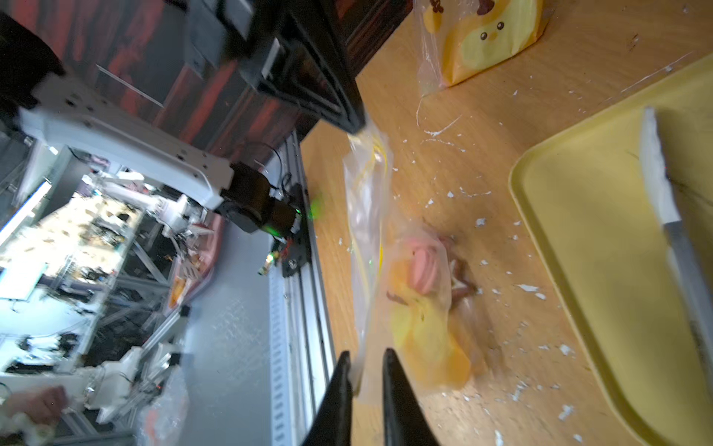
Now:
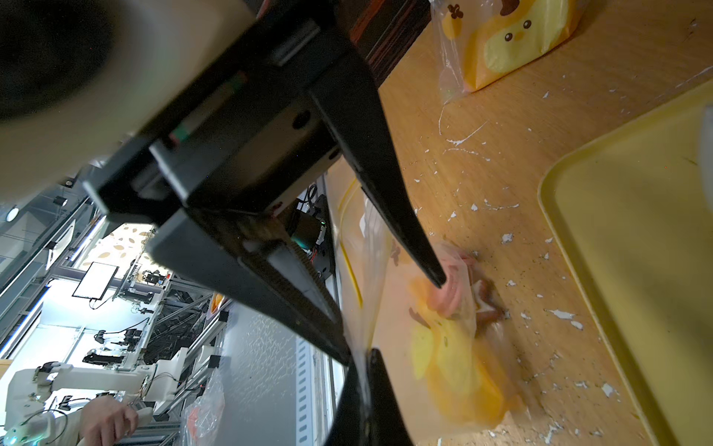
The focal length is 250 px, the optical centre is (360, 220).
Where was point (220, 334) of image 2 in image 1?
[181, 330]
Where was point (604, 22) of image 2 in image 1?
[565, 31]
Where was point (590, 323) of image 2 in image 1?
[552, 293]
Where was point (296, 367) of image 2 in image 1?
[270, 357]
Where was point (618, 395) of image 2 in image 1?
[574, 353]
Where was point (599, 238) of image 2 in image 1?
[559, 220]
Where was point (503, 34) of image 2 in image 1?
[479, 33]
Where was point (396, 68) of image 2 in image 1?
[373, 59]
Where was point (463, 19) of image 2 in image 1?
[443, 14]
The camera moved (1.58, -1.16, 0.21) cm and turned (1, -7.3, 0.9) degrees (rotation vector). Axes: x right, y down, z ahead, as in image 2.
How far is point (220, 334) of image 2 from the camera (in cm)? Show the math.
Match in image 1: (181, 330)
Lens distortion: small, but non-square pixels can throw off triangulation
Estimated depth ≈ 75.4 cm
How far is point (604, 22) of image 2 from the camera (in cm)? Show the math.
Match in image 1: (565, 31)
Lens distortion: small, but non-square pixels can throw off triangulation
Estimated depth ≈ 24.4 cm
